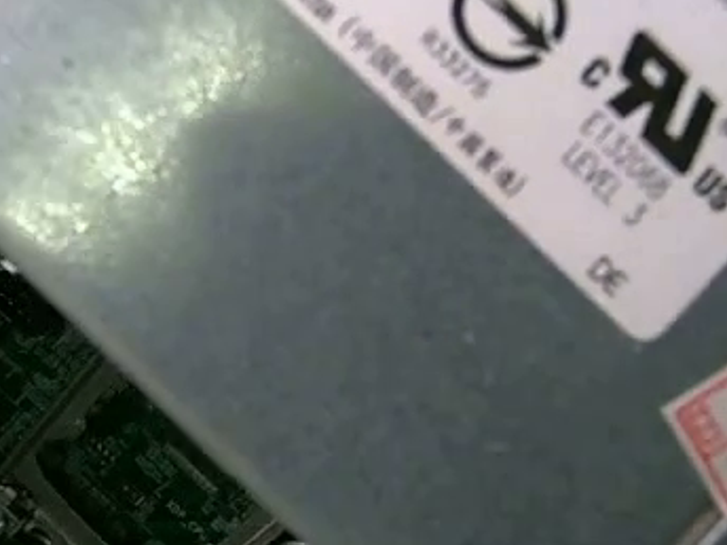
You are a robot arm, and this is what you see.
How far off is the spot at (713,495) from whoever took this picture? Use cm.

4.3

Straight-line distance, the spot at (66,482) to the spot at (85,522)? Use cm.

1.0

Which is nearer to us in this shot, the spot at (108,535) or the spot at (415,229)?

spot at (415,229)

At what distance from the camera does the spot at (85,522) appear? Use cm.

17.7

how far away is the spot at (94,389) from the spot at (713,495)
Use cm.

15.7

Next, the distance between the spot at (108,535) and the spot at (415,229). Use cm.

15.9

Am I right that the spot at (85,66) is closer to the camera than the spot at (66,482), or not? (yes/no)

Yes

